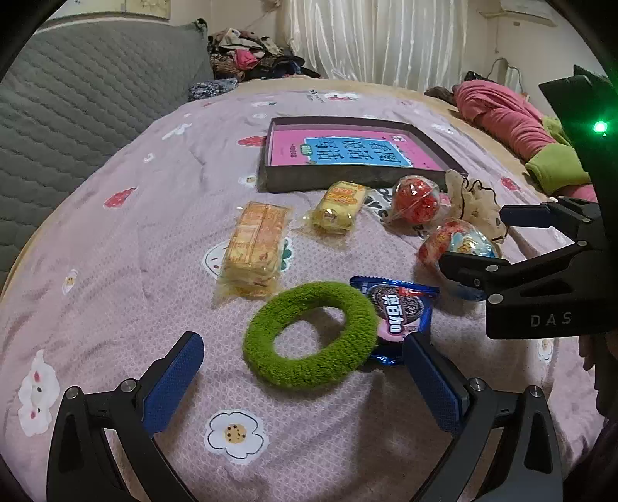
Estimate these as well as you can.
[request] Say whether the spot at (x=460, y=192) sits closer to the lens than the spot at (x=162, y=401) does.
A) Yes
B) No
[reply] B
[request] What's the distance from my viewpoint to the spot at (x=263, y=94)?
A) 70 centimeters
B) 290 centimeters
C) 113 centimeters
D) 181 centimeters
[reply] A
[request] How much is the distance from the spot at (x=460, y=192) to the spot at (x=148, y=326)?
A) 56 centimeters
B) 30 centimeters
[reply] B
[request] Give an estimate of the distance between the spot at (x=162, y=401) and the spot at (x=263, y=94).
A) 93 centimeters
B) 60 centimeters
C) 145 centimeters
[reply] A
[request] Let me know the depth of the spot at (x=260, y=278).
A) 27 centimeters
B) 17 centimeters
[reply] B
